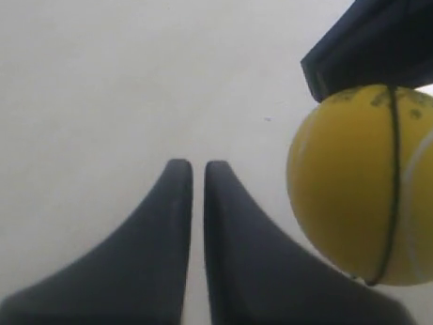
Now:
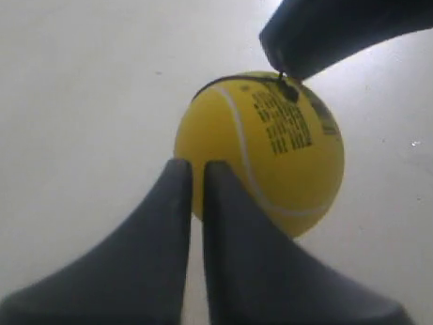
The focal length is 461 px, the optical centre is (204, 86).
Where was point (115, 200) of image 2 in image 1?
hidden
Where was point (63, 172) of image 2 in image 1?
hidden
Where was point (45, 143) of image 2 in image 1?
hidden
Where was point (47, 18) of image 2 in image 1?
[163, 67]
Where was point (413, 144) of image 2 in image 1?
out of view
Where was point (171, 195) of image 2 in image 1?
on the gripper
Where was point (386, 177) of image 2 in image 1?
out of view
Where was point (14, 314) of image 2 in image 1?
on the gripper
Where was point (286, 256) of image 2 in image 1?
on the gripper
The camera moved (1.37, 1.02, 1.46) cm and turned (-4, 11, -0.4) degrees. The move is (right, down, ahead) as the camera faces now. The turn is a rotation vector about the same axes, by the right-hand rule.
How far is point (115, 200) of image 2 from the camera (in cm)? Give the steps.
In image 1: hidden, so can't triangulate
Depth by eye ≈ 24.7 cm
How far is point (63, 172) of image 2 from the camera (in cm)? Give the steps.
In image 1: hidden, so can't triangulate
Depth by eye ≈ 25.7 cm
